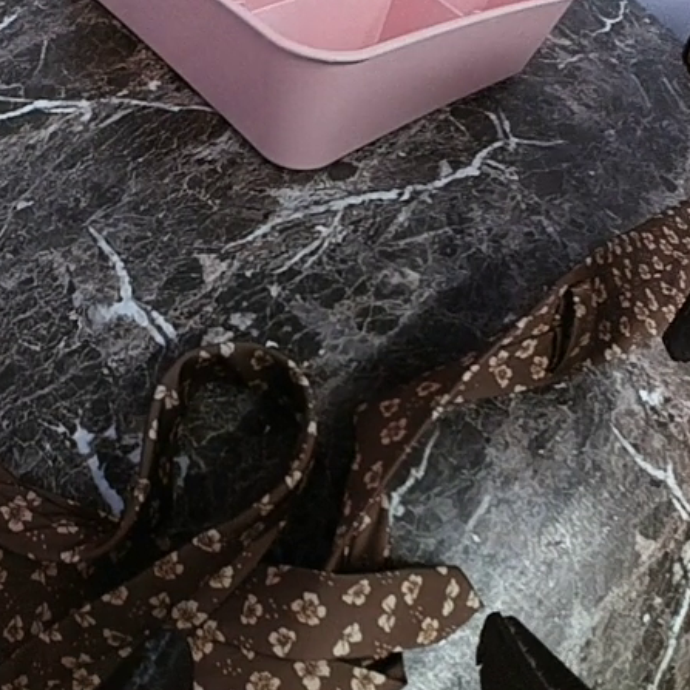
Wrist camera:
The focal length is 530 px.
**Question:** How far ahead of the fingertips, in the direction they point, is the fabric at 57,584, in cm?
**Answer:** 5.7 cm.

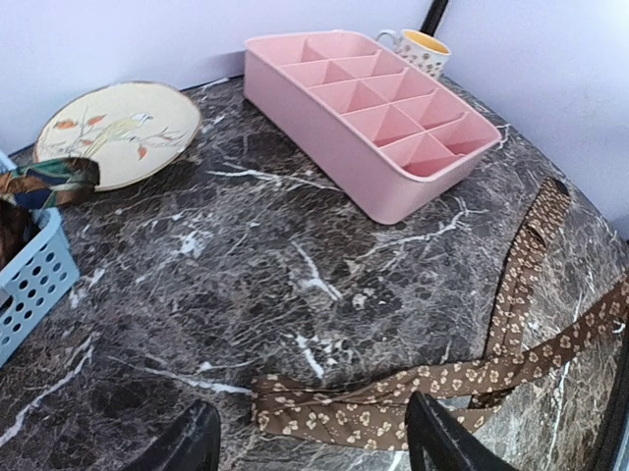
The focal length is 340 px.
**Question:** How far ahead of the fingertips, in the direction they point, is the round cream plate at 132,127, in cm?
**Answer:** 31.1 cm.

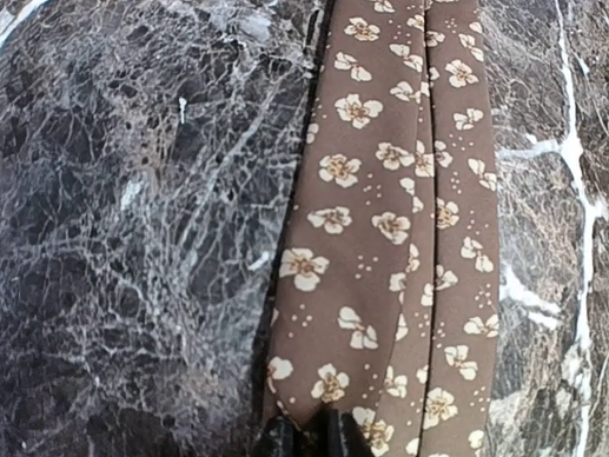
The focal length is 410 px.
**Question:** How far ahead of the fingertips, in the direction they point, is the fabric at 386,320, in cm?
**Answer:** 1.9 cm.

